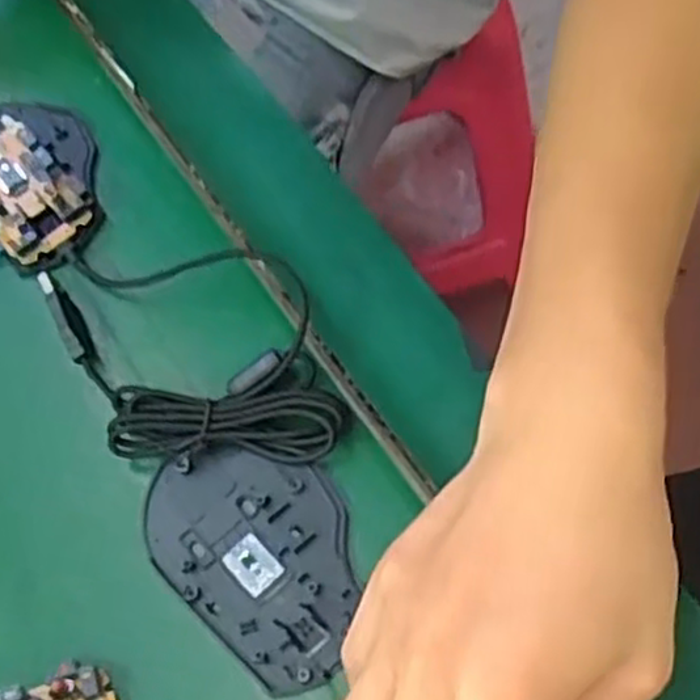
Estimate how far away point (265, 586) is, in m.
0.36
